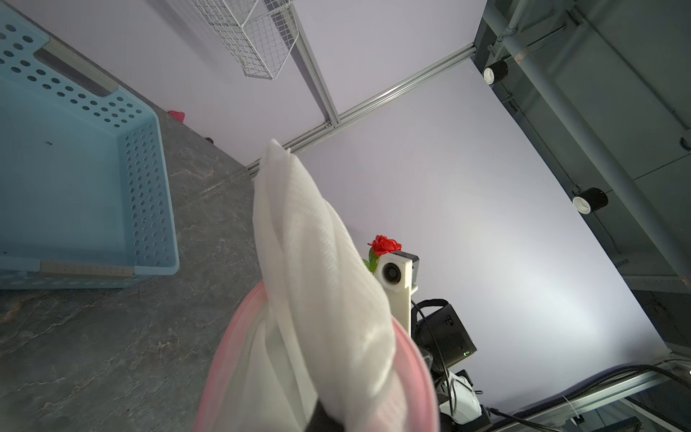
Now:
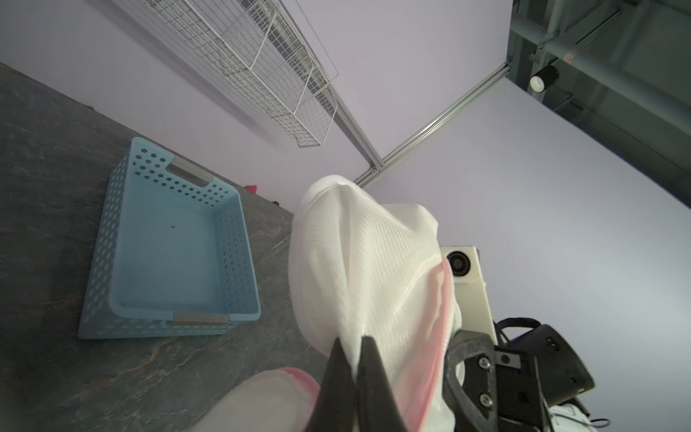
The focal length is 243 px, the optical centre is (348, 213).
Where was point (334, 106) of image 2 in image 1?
[293, 34]
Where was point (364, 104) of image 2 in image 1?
[329, 45]
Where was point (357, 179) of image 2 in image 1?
[309, 132]
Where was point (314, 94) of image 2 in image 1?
[271, 12]
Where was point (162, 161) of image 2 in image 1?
[27, 41]
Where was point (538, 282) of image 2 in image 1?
[459, 256]
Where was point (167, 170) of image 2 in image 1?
[37, 58]
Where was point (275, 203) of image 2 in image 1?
[209, 140]
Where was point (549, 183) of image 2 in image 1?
[485, 171]
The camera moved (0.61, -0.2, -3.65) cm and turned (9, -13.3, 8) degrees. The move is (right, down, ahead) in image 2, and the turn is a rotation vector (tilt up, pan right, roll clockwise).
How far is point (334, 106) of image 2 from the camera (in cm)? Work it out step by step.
Match in image 1: (293, 34)
Lens distortion: small, but non-square pixels can throw off triangulation
Depth by eye ≈ 66.6 cm
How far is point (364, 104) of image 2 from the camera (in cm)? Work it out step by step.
Match in image 1: (329, 45)
Lens distortion: small, but non-square pixels can throw off triangulation
Depth by eye ≈ 72.4 cm
